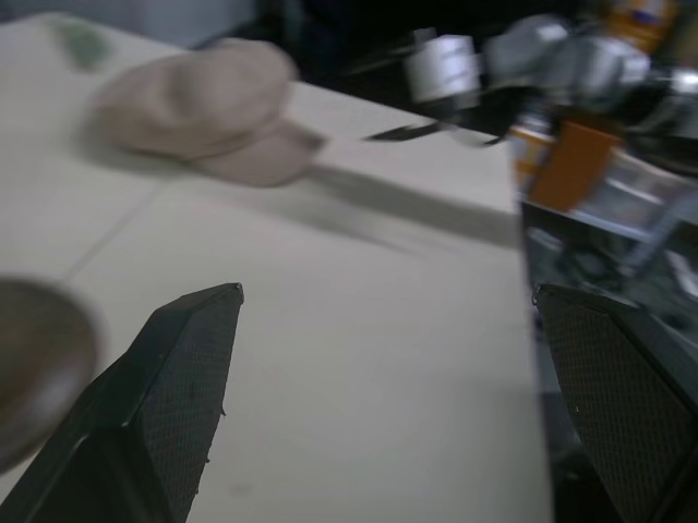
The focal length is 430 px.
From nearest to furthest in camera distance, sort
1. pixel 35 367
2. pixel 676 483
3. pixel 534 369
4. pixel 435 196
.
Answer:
1. pixel 676 483
2. pixel 35 367
3. pixel 534 369
4. pixel 435 196

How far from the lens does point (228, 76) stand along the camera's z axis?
46.0 cm

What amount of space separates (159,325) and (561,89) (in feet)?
1.318

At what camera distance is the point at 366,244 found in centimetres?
44.1

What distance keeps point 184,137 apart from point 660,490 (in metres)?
0.458

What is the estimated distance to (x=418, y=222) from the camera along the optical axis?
483mm

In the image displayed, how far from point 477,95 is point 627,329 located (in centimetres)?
35.4

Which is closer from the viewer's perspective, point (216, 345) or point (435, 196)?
point (216, 345)

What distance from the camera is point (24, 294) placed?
30.5cm

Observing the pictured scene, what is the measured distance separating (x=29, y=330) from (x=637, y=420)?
0.339m

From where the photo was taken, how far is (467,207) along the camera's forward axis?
1.715 ft

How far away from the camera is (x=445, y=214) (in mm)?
505

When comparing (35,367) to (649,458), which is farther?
(35,367)

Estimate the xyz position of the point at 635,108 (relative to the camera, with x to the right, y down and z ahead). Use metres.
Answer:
(0.253, -0.137, 0.376)

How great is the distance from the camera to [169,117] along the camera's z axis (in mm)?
436

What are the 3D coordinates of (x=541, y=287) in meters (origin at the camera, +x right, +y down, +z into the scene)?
(0.044, 0.005, 0.099)

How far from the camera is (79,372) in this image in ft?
0.907

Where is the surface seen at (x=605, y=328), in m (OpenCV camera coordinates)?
(0.045, 0.011, 0.074)

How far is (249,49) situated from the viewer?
50.6 centimetres

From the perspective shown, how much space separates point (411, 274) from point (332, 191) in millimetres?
145

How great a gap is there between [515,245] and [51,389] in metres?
0.448

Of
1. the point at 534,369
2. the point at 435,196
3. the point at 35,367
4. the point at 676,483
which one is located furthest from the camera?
the point at 435,196

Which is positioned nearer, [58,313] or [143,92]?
[58,313]
